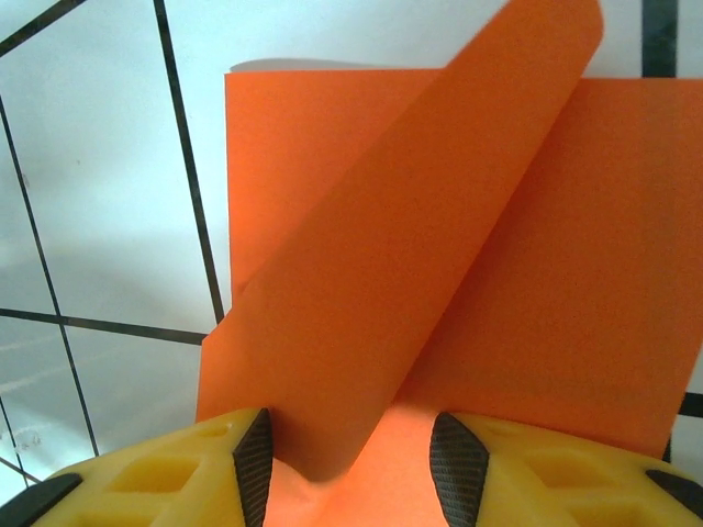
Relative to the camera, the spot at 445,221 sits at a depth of 8 cm.
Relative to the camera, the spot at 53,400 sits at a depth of 20 cm.
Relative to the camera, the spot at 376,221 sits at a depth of 8 cm.
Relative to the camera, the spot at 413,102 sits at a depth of 7 cm.
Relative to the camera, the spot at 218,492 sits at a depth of 6 cm.
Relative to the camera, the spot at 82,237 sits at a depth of 15 cm.
